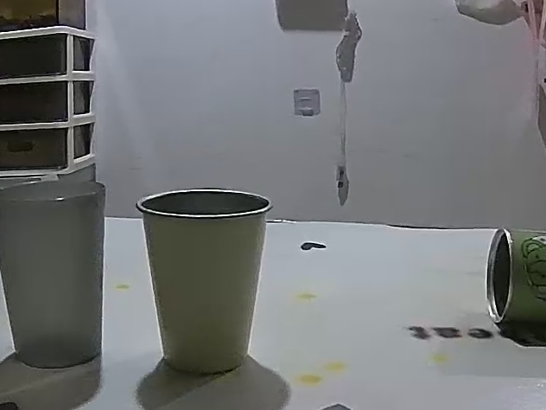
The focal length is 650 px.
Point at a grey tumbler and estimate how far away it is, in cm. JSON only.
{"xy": [50, 227], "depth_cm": 37.9}
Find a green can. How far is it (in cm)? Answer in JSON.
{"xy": [540, 277], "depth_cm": 42.9}
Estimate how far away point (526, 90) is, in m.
1.222
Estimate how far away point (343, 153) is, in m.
1.340
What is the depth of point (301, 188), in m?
1.374
